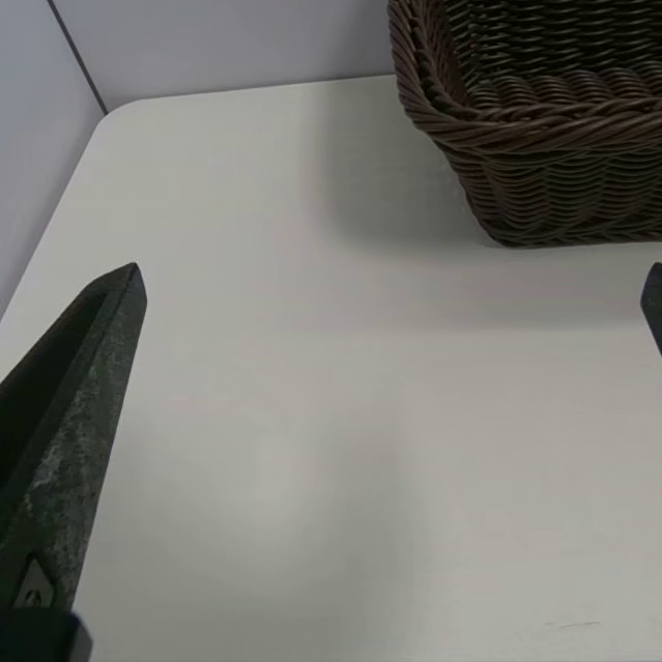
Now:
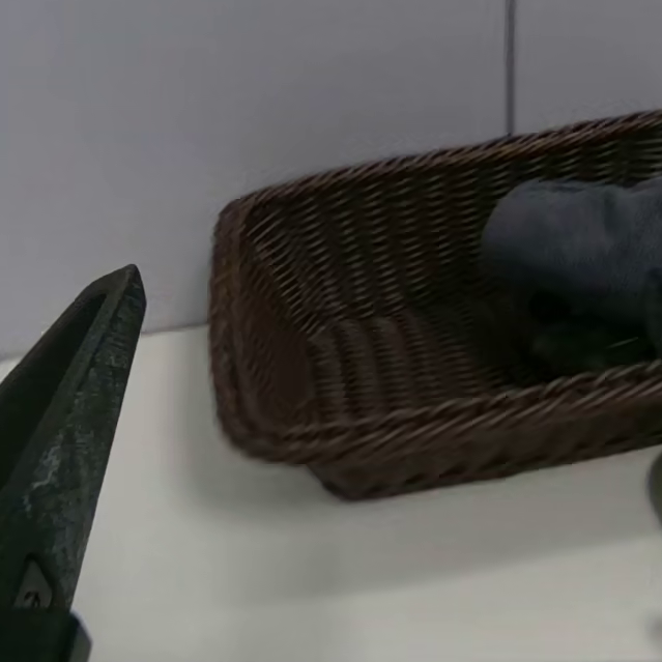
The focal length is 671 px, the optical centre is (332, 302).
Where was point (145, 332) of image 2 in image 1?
[284, 81]
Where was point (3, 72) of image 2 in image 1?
out of view
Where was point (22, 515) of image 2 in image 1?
on the gripper
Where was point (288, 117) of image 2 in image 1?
out of view
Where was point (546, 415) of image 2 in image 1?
out of view
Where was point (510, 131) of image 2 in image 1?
out of view
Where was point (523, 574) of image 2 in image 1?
out of view
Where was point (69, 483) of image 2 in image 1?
on the gripper
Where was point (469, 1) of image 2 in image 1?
out of view
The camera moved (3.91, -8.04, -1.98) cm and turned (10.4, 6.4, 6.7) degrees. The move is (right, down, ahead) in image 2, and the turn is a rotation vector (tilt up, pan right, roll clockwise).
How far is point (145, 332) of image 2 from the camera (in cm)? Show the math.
Same point in image 1: (284, 81)
Lens distortion: small
Corrected for the turn = (284, 81) rotated by (-10.4, -6.4, -6.7) degrees = (193, 218)
Disparity in y = 218 - 332 = -114 px
Pixels from centre = 218 - 302 = -84 px
Depth = (focal length × move down - pixels from centre × move ahead) / disparity = (671 × (-8.04) - (-84) × (-1.98)) / (-114) = (-5394.84 - 166.32) / (-114) = -5561.16 / (-114) = 48.8 cm
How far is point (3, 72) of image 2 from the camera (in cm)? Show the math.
Same point in image 1: out of view, so can't triangulate
Depth by eye ≈ 35.8 cm
